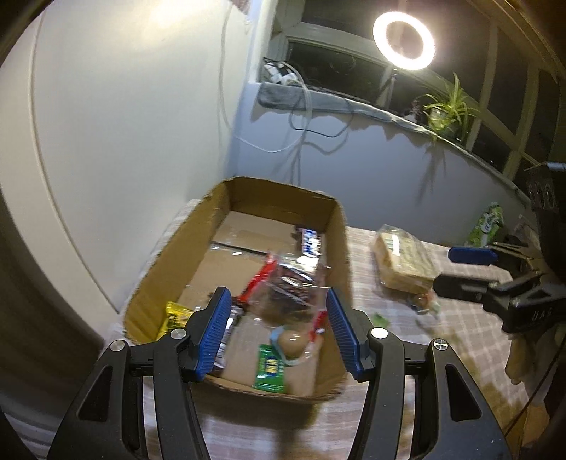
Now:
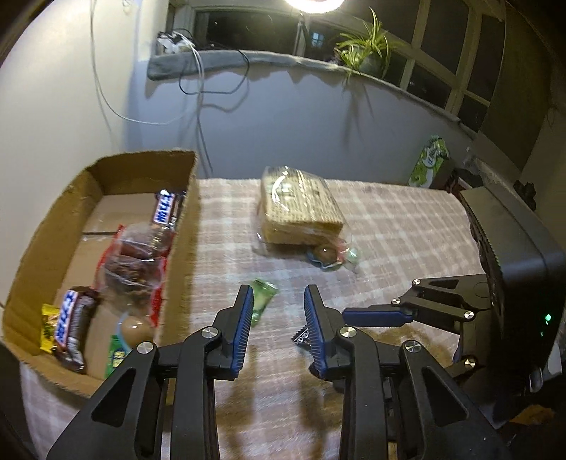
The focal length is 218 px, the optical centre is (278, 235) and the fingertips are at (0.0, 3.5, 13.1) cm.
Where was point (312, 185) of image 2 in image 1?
[417, 247]
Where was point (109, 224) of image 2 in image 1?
[245, 242]
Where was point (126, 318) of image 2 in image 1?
[283, 331]
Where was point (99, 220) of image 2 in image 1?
[232, 234]
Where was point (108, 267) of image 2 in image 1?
[280, 286]
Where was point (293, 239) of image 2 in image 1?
[404, 287]
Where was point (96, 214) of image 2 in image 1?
[226, 227]
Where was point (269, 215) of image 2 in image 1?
[396, 267]
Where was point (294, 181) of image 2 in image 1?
[408, 242]
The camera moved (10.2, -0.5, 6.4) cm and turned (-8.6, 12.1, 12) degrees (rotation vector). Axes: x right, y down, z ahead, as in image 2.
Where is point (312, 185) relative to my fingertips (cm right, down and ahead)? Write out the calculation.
In image 1: (417, 247)
Lens distortion: too large to triangulate
Depth by eye ≈ 25.0 cm
Right of the camera = (x - centre x) × depth / focal length = (312 - 278) × 25.0 / 218 = 3.9 cm
Down from the camera = (y - centre y) × depth / focal length = (185 - 235) × 25.0 / 218 = -5.7 cm
From the fingertips = (right, down, depth) - fingertips = (3.9, -5.7, 25.0) - (0.0, 3.5, 13.1) = (3.9, -9.2, 11.9) cm
Would closing now pinch that exact spot? no
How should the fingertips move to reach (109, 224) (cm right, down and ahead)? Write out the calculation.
In image 1: (245, 242)
Lens distortion: too large to triangulate
Depth by eye ≈ 20.9 cm
Right of the camera ≈ -21.0 cm
Down from the camera ≈ -1.3 cm
From the fingertips = (right, down, depth) - fingertips = (-21.0, -1.3, 20.9) - (0.0, 3.5, 13.1) = (-21.0, -4.8, 7.8) cm
Would closing now pinch that exact spot? no
